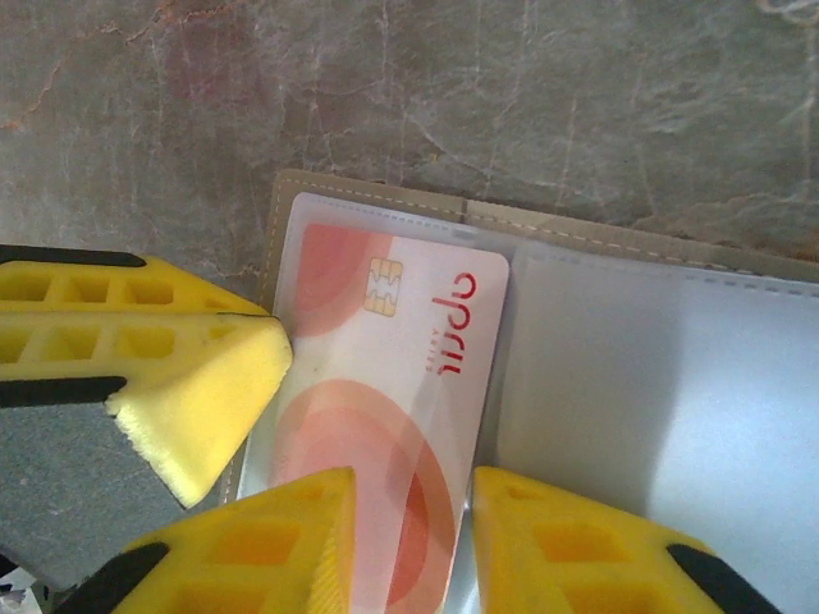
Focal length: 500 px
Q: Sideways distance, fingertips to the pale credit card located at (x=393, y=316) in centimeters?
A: The left/right gap between the gripper fingers and the pale credit card located at (x=393, y=316) measures 0.5 centimetres to the left.
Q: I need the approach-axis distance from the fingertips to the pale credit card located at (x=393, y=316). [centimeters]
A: Looking down the gripper's axis, the fingertips are behind the pale credit card located at (x=393, y=316) by 2.3 centimetres.
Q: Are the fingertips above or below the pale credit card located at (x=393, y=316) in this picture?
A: In the picture, the fingertips are below the pale credit card located at (x=393, y=316).
